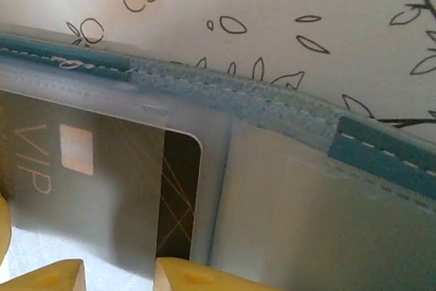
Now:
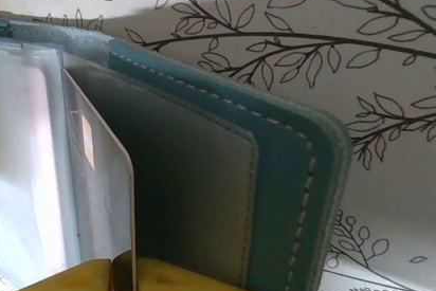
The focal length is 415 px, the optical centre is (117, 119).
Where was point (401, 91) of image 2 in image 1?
out of view
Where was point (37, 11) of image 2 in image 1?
[183, 51]
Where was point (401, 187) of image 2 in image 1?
out of view
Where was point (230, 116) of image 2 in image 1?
out of view
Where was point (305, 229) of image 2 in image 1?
out of view
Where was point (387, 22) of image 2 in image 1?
out of view
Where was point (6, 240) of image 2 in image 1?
out of view
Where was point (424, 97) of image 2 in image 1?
out of view
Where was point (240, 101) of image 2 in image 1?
out of view
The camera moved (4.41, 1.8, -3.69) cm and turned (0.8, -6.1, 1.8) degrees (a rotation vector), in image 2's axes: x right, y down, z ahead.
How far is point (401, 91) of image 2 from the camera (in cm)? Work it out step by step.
In image 1: out of view, so can't triangulate
Depth ≈ 7.5 cm
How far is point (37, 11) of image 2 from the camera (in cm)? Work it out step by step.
In image 1: (183, 51)
Lens distortion: small
Corrected for the turn = (183, 51) rotated by (-0.8, 6.1, -1.8) degrees = (227, 53)
Shift in x = 227 − 37 = 190 px
Pixels from centre = 227 − 117 = 110 px
Depth = (focal length × move right − pixels from centre × move ahead) / shift = (415 × 4.41 − 110 × (-3.69)) / 190 = (1830.15 − (-405.9)) / 190 = 2236.05 / 190 = 11.8 cm
